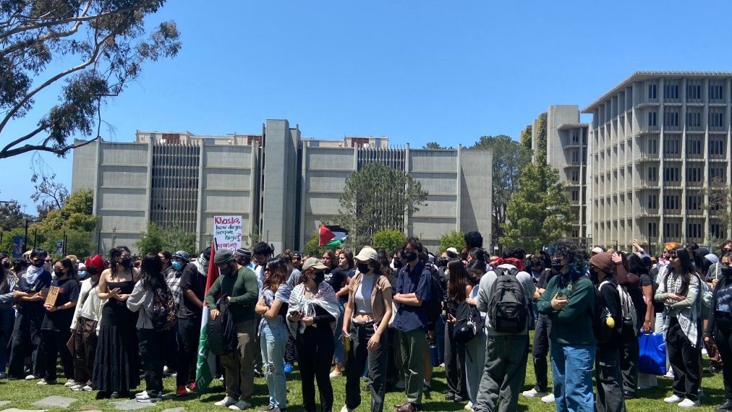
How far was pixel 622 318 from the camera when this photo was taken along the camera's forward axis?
22.0 feet

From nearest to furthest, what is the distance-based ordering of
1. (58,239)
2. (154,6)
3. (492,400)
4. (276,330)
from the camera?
(492,400), (276,330), (154,6), (58,239)

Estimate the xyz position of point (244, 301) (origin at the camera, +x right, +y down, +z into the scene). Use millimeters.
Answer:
(-1473, 1167, 7777)

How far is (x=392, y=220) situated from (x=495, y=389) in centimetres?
6549

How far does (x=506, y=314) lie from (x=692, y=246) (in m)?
5.02

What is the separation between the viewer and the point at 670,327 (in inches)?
309

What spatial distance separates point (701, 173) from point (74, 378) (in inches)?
3205

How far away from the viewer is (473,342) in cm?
744

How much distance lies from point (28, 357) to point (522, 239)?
5834 centimetres

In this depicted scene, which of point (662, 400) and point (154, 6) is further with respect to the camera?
point (154, 6)

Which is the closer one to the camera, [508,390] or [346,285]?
[508,390]

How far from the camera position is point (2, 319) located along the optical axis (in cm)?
1079

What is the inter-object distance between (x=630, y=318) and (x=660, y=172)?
76.7m

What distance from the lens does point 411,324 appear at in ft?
23.9

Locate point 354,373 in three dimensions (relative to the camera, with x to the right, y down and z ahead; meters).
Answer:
(-0.13, 1.86, 7.11)

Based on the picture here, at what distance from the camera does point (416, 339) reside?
7353 millimetres

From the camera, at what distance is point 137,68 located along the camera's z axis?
88.1ft

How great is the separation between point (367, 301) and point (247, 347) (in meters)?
1.67

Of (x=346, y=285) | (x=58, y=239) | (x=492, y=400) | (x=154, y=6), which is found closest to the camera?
(x=492, y=400)

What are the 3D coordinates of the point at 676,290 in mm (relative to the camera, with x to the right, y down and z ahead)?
(3796, 1031, 7832)

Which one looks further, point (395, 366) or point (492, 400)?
point (395, 366)

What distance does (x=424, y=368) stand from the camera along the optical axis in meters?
8.30

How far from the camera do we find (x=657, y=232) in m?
77.0
